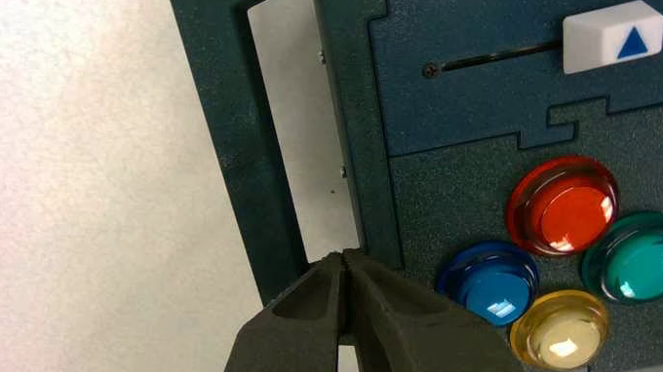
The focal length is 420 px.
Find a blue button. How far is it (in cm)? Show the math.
Pixel: (490, 283)
Endpoints: (453, 255), (531, 301)
Size in pixels = √((531 − 453)² + (301 − 255)²) = 91 px
Actual size ≈ 2.7 cm
Depth = focal length × actual size ÷ size in pixels = 420 × 2.7 ÷ 91 = 12.5 cm
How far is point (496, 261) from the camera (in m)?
0.12
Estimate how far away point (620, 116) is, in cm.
11.3
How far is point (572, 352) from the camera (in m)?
0.14
